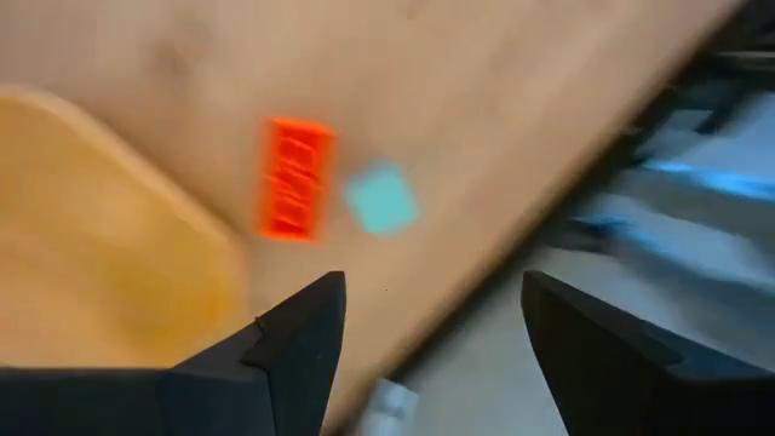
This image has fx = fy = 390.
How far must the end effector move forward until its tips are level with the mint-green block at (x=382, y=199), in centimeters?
10.7 centimeters

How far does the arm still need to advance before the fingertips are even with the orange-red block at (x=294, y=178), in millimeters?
106 millimeters

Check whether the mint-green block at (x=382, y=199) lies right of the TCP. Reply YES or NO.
NO

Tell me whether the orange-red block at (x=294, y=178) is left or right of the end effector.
left

